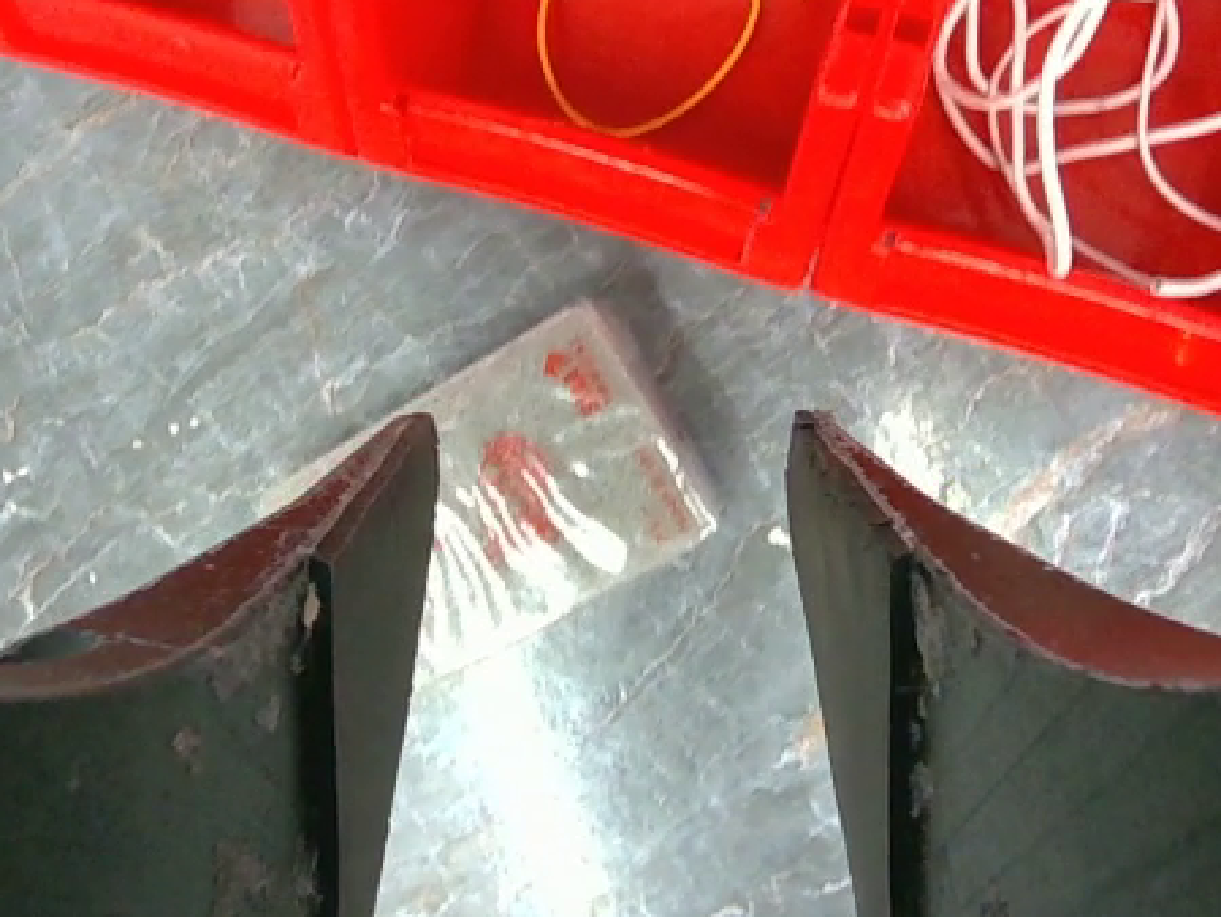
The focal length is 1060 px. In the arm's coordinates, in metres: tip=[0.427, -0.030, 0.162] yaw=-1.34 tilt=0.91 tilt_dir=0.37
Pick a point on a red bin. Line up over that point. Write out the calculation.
Red bin: at (576, 164)
Going straight down, the gripper lands at: (706, 388)
Offset right in the picture ≈ -0.026 m
Offset up in the picture ≈ 0.056 m
Picture right, in the arm's axes = (cos(yaw), sin(yaw)) = (cos(-1.34), sin(-1.34)) = (0.229, -0.973)
Picture up, in the arm's axes = (-sin(yaw), cos(yaw)) = (0.973, 0.229)
Move = offset right × picture right + offset up × picture up = -0.026 × (0.229, -0.973) + 0.056 × (0.973, 0.229) = (0.049, 0.038) m
Target = tip + move = (0.427, -0.030) + (0.049, 0.038) = (0.476, 0.008) m
Distance to move = √(0.049² + 0.038²) = 0.062 m
Lined up before the move (within 0.02 m)? 0.062 ≥ 0.02, so no
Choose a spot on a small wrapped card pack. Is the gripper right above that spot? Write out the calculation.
Small wrapped card pack: at (535, 500)
Going straight down, the gripper lands at: (706, 388)
Offset right in the picture ≈ -0.043 m
Offset up in the picture ≈ -0.028 m
Picture right, in the arm's axes = (cos(yaw), sin(yaw)) = (cos(-1.34), sin(-1.34)) = (0.229, -0.973)
Picture up, in the arm's axes = (-sin(yaw), cos(yaw)) = (0.973, 0.229)
Move = offset right × picture right + offset up × picture up = -0.043 × (0.229, -0.973) + (-0.028) × (0.973, 0.229) = (-0.037, 0.035) m
Target = tip + move = (0.427, -0.030) + (-0.037, 0.035) = (0.390, 0.005) m
Distance to move = √((-0.037)² + 0.035²) = 0.051 m
Lined up (within 0.02 m)? 0.051 ≥ 0.02, so no
